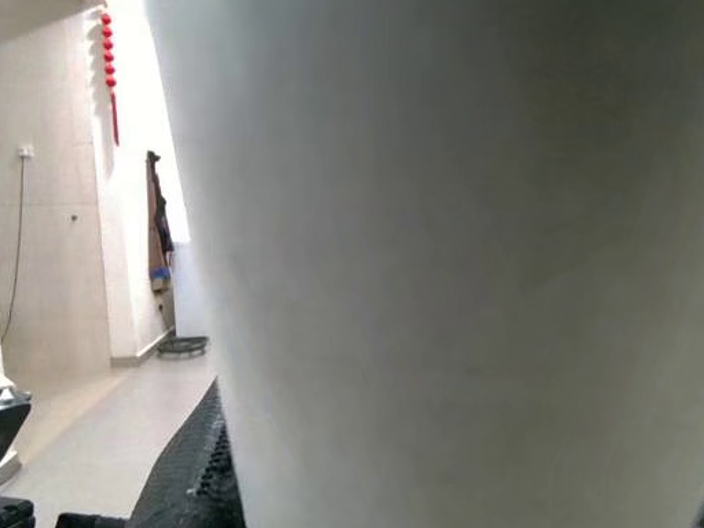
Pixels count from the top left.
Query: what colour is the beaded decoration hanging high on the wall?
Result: red
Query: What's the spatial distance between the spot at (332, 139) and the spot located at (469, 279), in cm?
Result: That's roughly 1.7 cm.
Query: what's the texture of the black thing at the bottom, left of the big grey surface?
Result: bumpy, textured
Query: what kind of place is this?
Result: It's an indoor room with pale walls and a light floor.
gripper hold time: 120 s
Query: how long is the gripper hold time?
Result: 120 s
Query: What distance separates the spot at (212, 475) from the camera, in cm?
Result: Close to 6.6 cm.
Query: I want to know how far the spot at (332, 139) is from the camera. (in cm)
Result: The camera is 4.8 cm from the spot at (332, 139).
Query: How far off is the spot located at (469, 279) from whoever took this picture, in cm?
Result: The depth is 4.9 cm.
